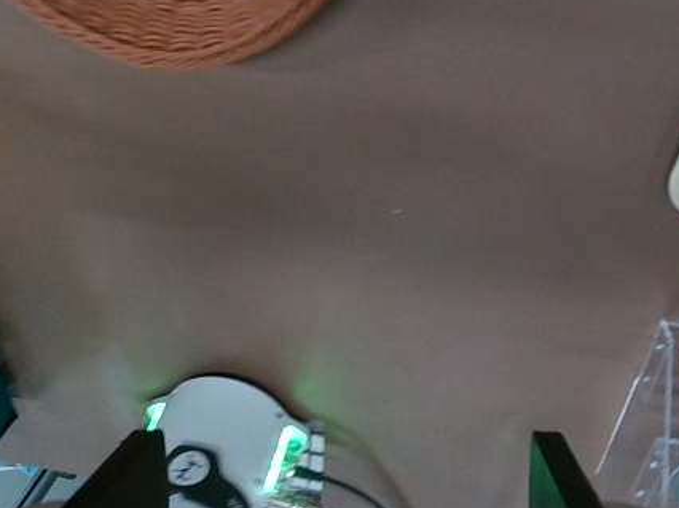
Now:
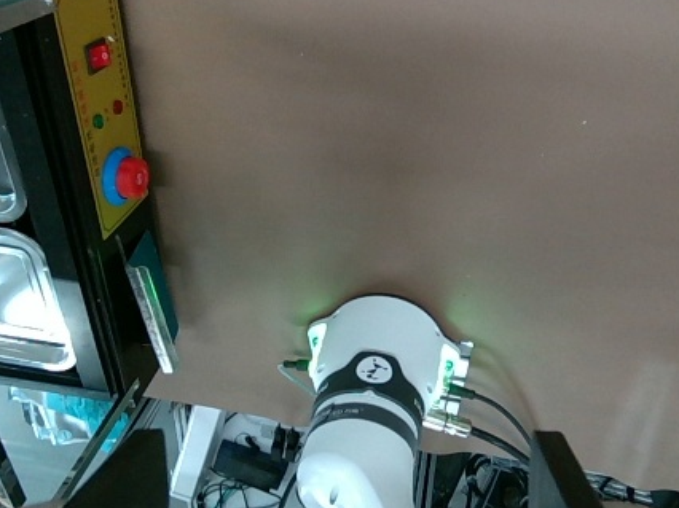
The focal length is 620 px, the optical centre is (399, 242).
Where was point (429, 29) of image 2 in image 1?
[216, 114]
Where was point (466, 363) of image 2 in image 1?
[322, 440]
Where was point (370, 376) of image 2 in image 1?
[181, 477]
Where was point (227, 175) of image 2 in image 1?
[39, 255]
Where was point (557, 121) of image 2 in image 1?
[368, 209]
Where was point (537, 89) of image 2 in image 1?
[342, 177]
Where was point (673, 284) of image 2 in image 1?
[519, 371]
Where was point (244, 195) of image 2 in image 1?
[61, 274]
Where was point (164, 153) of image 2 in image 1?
out of view
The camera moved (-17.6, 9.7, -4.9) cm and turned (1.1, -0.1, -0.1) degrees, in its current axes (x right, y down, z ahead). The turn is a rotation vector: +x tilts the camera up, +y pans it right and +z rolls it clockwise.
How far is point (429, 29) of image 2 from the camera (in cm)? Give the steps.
Same point in image 1: (216, 114)
Lens distortion: small
Without the rotation = (216, 114) rotated by (-1.1, 0.1, 0.1) degrees = (218, 126)
Shift in x = 218 − 429 = -211 px
Pixels from centre = 218 − 399 = -181 px
Depth = (focal length × move right − pixels from centre × move ahead) ÷ shift = (620 × (-17.6) − (-181) × (-4.9)) ÷ (-211) = (-10912 − 886.9) ÷ (-211) = -11798.9 ÷ (-211) = 55.9 cm
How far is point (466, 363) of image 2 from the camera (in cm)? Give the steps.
Same point in image 1: (322, 440)
Lens distortion: small
Without the rotation = (322, 440) rotated by (-1.1, 0.1, 0.1) degrees = (322, 453)
Shift in x = 322 − 466 = -144 px
Pixels from centre = 322 − 399 = -77 px
Depth = (focal length × move right − pixels from centre × move ahead) ÷ shift = (620 × (-17.6) − (-77) × (-4.9)) ÷ (-144) = (-10912 − 377.3) ÷ (-144) = -11289.3 ÷ (-144) = 78.4 cm
